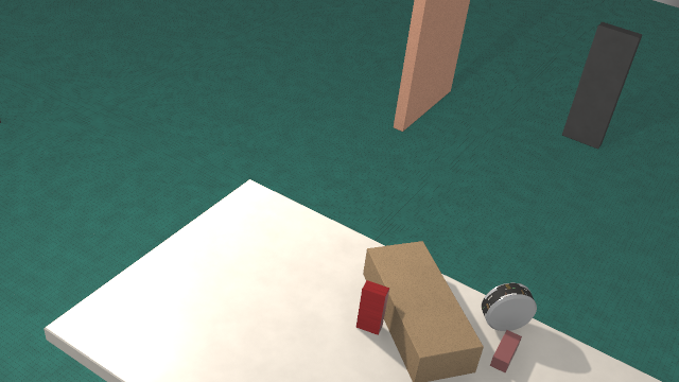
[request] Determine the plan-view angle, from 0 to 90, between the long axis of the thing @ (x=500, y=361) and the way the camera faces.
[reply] About 25°
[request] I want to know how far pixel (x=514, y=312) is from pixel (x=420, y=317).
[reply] About 16.4 centimeters
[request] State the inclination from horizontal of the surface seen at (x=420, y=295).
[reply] About 0°
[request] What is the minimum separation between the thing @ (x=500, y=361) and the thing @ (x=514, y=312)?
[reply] About 1.3 centimeters
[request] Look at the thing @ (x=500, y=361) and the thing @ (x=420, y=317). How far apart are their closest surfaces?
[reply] About 2.9 centimeters
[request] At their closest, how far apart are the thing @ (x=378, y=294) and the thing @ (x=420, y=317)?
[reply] About 0.7 centimeters
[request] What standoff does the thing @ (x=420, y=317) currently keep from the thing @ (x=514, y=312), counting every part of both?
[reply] About 4.7 centimeters
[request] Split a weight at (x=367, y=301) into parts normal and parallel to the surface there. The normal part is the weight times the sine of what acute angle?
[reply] About 0°
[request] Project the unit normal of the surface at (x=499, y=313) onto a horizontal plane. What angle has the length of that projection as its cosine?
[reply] About 0°
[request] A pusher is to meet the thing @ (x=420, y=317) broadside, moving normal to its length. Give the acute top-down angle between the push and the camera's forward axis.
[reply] About 73°
